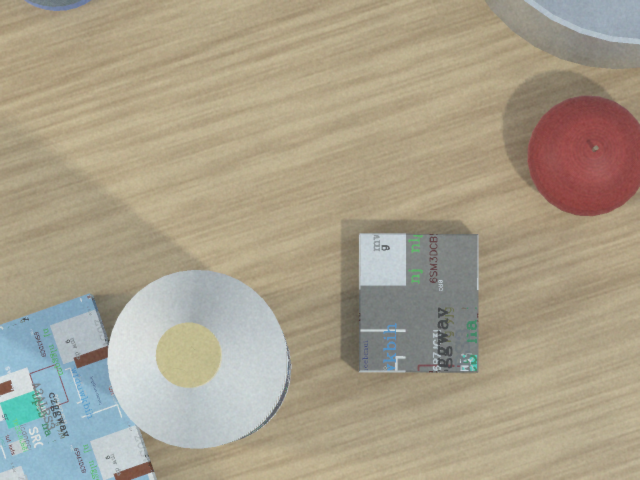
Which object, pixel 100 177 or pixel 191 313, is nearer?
pixel 191 313

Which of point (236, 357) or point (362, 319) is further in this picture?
point (362, 319)

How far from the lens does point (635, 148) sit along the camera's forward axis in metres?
1.374

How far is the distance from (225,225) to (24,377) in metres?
0.148

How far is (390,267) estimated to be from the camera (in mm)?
1399

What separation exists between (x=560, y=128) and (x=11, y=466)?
37.1 cm

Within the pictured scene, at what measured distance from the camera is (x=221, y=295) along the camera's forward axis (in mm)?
1170

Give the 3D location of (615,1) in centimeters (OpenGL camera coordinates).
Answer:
(17.5, 14.1, -143.3)

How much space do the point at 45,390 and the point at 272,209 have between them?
0.170 meters

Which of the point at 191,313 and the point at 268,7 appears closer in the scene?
the point at 191,313

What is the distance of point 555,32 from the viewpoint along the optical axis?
1353 millimetres

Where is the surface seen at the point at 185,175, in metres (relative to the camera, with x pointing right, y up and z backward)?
(-0.080, 0.038, -1.429)

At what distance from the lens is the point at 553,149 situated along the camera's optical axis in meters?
1.372

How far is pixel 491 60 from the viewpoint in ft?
4.705

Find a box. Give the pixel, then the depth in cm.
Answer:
(418, 303), 139.8 cm

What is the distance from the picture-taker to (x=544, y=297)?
4.672 feet

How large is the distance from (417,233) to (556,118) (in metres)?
0.112

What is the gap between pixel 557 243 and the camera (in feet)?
4.679
